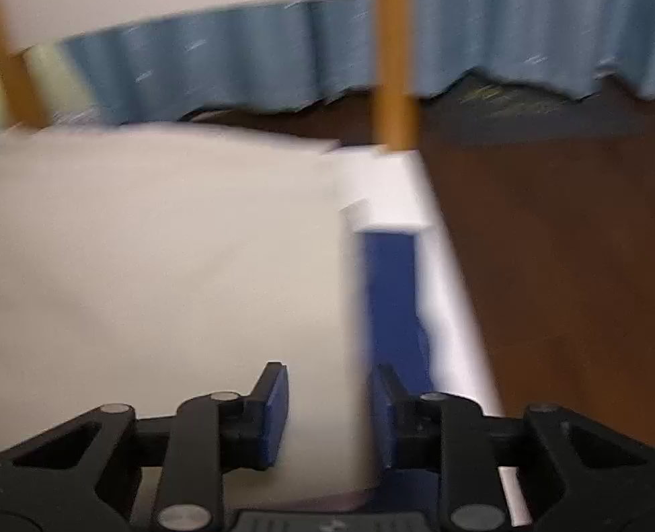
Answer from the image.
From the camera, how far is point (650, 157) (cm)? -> 103.7 cm
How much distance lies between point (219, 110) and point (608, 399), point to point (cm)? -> 107.4 cm
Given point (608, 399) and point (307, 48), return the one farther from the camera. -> Point (307, 48)
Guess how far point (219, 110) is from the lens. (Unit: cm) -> 120.4 cm
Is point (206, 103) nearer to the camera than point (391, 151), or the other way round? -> Point (391, 151)
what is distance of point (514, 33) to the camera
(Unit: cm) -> 110.2 cm
